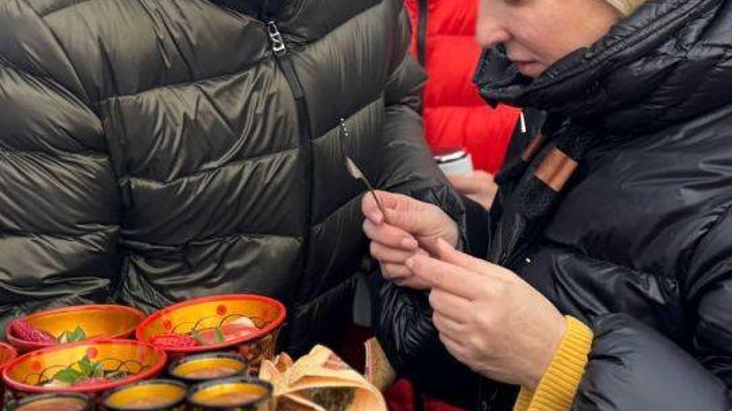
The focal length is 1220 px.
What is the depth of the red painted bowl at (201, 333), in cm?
164.1
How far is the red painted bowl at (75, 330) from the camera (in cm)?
169.8
